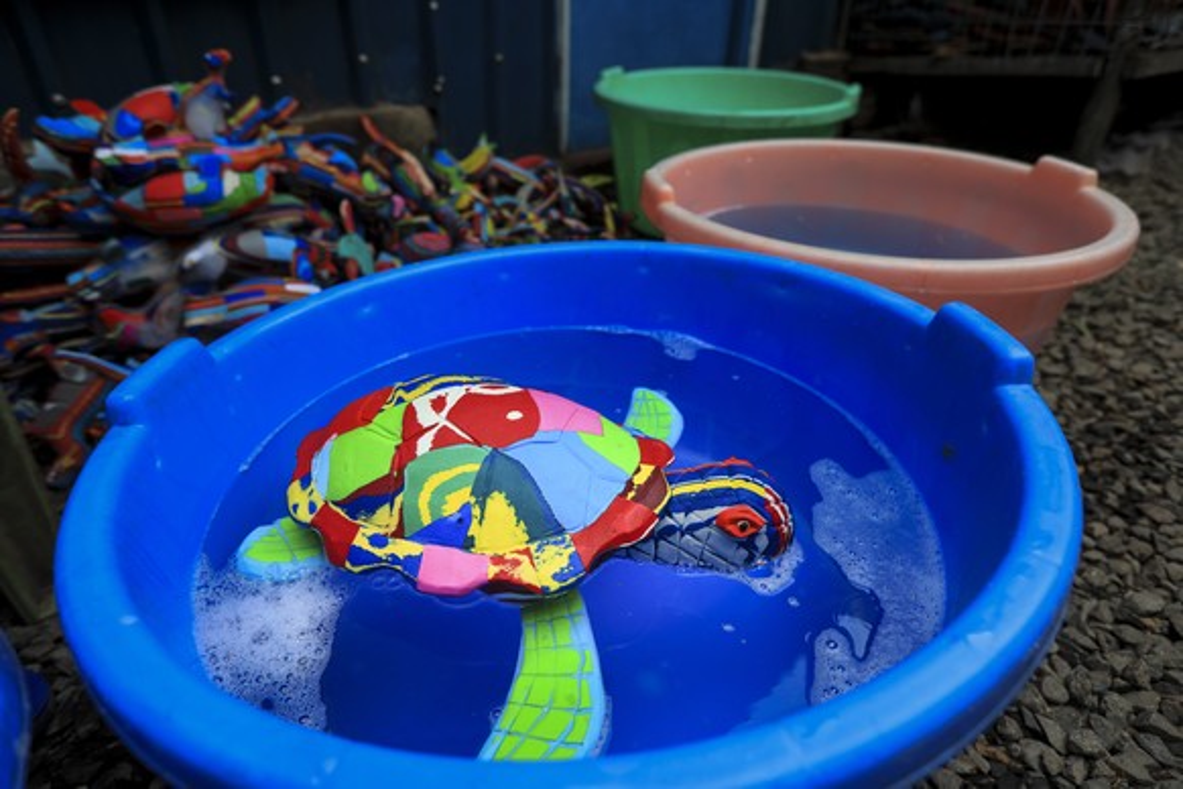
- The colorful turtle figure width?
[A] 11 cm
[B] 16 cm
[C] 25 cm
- [C]
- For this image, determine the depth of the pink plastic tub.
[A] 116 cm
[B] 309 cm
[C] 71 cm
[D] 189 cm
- [A]
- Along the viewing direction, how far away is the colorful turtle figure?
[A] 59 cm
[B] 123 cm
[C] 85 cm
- [A]
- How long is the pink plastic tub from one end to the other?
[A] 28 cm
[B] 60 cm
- [B]
